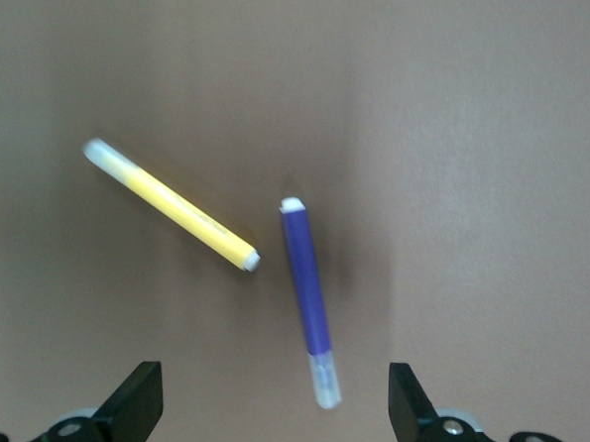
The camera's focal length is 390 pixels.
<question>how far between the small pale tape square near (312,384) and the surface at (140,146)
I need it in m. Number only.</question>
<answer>small pale tape square not found</answer>
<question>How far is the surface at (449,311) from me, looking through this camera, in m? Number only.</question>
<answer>0.228</answer>
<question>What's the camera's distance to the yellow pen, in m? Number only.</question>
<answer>0.243</answer>
